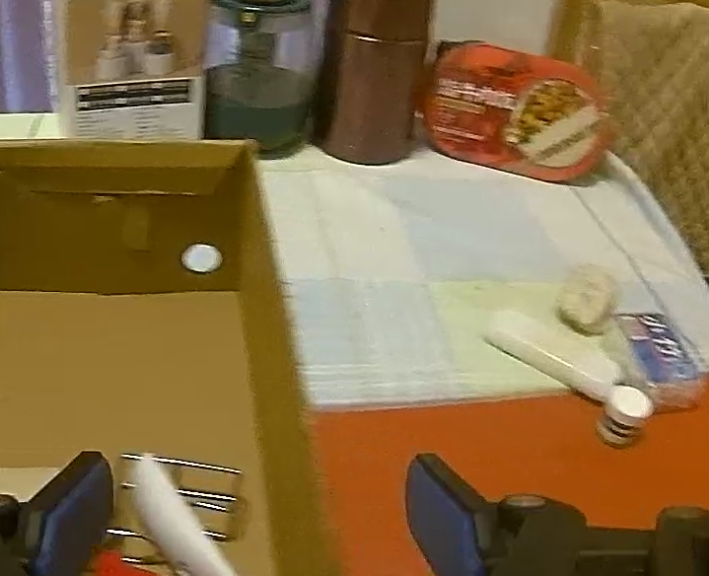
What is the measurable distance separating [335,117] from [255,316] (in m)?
0.342

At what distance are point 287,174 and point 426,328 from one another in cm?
24.3

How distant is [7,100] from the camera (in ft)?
4.804

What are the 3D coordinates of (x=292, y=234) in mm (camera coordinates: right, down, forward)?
(-53, -46, 632)

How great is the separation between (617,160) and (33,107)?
4.098ft

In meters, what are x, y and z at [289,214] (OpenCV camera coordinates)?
(-0.058, -0.066, 0.655)

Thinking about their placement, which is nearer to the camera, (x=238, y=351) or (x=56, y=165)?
(x=56, y=165)

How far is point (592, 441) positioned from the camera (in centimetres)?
48.5

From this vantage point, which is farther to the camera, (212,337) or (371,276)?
(371,276)

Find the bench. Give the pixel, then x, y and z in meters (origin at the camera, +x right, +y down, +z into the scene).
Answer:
(528, 460), at (0.115, 0.111, 0.464)

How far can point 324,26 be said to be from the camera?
2.299 feet

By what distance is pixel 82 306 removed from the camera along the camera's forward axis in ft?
1.672

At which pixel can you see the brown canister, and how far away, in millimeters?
(379, 60), 696 millimeters

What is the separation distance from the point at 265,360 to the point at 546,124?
478 millimetres

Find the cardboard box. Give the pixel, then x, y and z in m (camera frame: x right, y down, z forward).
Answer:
(84,351), at (-0.182, 0.043, 0.474)

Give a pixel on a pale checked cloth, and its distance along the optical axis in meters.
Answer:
(429, 272), 0.613 meters

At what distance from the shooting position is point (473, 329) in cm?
56.4

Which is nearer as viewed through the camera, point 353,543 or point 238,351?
point 353,543

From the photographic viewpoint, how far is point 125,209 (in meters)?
0.485

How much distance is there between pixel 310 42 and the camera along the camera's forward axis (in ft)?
2.247

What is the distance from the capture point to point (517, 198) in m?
0.740

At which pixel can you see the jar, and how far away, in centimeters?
[260,70], 66.7 centimeters
